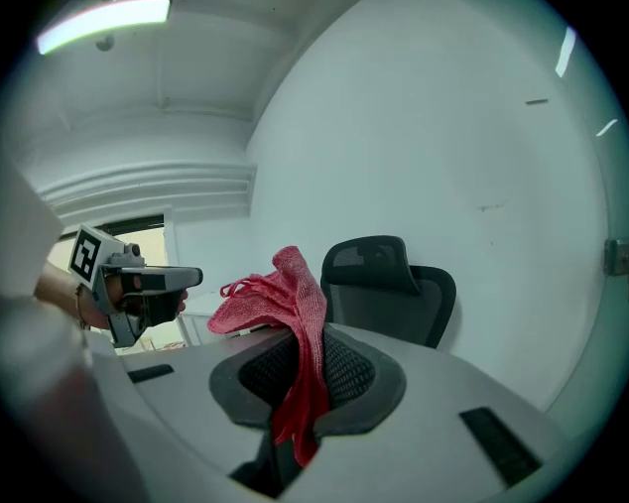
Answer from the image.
Where along the depth axis is pixel [349, 118], counting from the camera? -> Around 0.55 m
I need the actual distance from pixel [237, 147] to pixel [197, 134], not the on-screen one. -> Around 0.57 m
depth from camera for pixel [197, 134] -> Around 1.32 m
How far into the scene is pixel [237, 147], counting from the camera? -> Around 1.66 m
nearer the camera? pixel [393, 182] or pixel [268, 178] -> Pixel [393, 182]
How far away does pixel [269, 245] sit from the point where this was shot? -> Around 1.41 m
Need depth of pixel [197, 182] from the camera. -> Around 1.33 m
